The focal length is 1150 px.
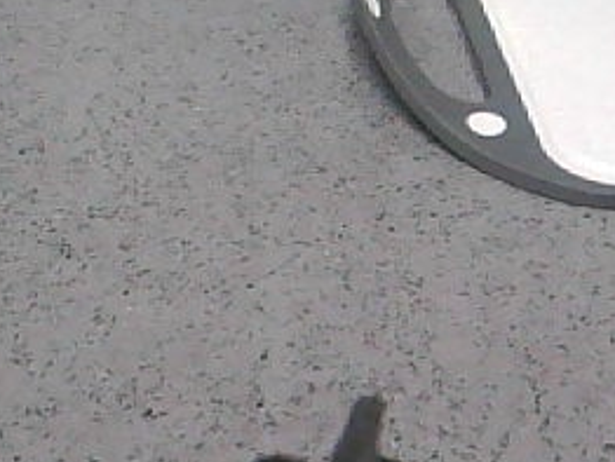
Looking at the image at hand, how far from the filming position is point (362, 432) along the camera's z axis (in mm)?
130

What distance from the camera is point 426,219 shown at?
41.3cm

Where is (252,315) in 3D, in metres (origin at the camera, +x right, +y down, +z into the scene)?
(-0.018, 0.028, 0.376)

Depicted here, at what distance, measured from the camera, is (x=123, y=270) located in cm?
39.3

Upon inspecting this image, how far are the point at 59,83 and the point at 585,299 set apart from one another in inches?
9.27

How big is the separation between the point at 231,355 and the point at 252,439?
0.116ft

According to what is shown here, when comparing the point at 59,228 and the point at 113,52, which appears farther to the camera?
the point at 113,52

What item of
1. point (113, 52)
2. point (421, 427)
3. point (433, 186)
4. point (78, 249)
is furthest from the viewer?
point (113, 52)

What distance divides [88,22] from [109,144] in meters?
0.10

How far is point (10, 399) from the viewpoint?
349 mm

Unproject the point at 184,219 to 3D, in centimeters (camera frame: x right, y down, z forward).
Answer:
(-4.4, -0.4, 41.4)

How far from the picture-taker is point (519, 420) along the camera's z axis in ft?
1.12

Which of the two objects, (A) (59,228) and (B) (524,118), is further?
(B) (524,118)

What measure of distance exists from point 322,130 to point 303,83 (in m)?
0.04

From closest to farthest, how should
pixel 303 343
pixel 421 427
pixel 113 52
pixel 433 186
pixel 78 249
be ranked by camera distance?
1. pixel 421 427
2. pixel 303 343
3. pixel 78 249
4. pixel 433 186
5. pixel 113 52

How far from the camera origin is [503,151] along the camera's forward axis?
432mm

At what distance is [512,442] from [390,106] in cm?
17.6

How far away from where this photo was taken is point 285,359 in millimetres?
360

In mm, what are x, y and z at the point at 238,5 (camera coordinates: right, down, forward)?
(-31, -102, 530)

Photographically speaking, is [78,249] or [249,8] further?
[249,8]

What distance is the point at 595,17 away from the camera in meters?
0.51

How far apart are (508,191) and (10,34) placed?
0.763 ft

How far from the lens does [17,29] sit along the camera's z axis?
0.52m
